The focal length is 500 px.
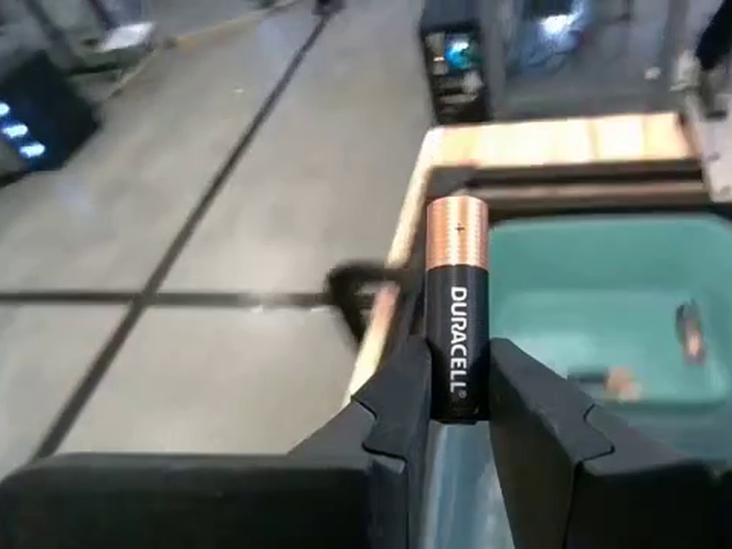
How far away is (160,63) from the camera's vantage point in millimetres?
3722

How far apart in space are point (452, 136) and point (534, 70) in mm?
1625

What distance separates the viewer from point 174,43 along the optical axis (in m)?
3.843

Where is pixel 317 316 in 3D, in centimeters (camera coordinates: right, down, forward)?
(-15.4, 13.8, 165.0)

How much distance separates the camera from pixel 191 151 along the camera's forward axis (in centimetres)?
267.6

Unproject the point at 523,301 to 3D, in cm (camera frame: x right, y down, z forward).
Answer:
(14.6, 2.5, 44.5)

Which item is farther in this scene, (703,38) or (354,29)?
(354,29)

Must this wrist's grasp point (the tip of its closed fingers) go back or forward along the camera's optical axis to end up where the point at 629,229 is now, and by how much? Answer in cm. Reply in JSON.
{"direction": "forward", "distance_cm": 27.9}

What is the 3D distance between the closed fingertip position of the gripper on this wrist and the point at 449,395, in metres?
0.015

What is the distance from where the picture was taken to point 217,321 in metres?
1.762

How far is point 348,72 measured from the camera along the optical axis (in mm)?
2844

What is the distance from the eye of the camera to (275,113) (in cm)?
272.7

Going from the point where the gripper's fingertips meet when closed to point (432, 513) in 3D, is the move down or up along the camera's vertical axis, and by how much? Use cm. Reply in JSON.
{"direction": "down", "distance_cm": 11.6}

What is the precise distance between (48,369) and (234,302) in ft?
2.250

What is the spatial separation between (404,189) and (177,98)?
194.8cm

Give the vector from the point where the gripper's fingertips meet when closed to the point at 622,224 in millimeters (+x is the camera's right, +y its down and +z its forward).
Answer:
(190, -61, 278)

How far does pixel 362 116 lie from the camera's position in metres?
2.471

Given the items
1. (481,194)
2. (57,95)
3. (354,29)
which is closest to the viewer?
(481,194)

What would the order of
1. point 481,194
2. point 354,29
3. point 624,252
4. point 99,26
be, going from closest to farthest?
point 624,252 → point 481,194 → point 354,29 → point 99,26

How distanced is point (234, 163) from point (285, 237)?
702 mm

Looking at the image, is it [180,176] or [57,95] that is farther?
[57,95]

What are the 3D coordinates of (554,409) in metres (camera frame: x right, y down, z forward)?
(0.028, 0.020, 0.070)

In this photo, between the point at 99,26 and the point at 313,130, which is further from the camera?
the point at 99,26

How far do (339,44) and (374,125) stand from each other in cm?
108.6

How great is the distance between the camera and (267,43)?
3.473m

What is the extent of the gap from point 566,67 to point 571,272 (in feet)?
6.146

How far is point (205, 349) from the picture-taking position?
1681mm
